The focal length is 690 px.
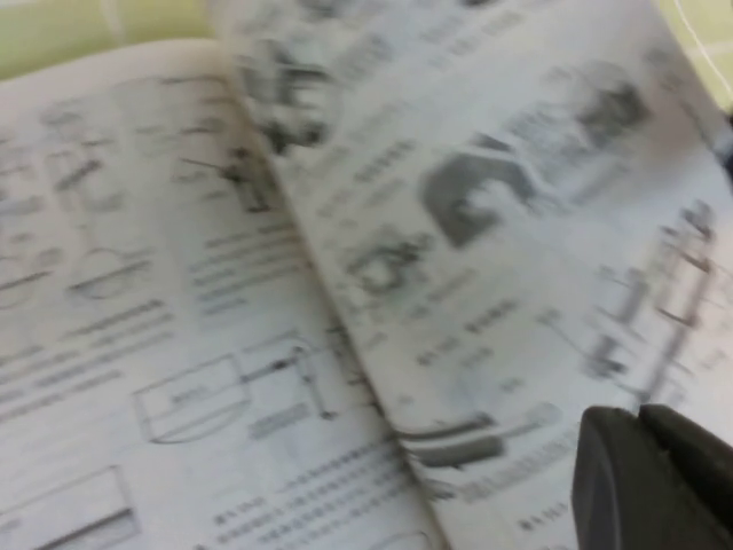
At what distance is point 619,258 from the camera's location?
195 millimetres

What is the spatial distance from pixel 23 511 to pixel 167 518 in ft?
0.135

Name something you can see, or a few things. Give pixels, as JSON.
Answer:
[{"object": "page", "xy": [517, 229]}]

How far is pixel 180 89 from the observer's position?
0.273 metres

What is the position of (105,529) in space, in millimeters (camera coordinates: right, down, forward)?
(-77, 73, 210)

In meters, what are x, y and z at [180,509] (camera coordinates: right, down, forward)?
(-0.057, 0.070, 0.217)

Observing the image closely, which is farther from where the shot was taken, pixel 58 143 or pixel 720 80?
pixel 720 80

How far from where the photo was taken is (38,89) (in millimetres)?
261

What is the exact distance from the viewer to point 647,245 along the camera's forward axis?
196 millimetres

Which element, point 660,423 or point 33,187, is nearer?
point 660,423

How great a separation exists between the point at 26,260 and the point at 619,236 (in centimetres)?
18.8

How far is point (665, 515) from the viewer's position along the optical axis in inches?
3.08

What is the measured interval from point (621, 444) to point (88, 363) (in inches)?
7.10

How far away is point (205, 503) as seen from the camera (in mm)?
220

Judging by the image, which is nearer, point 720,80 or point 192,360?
point 192,360

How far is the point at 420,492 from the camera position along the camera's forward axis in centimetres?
24.0

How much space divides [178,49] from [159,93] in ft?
0.083

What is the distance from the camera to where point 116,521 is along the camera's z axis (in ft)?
0.693
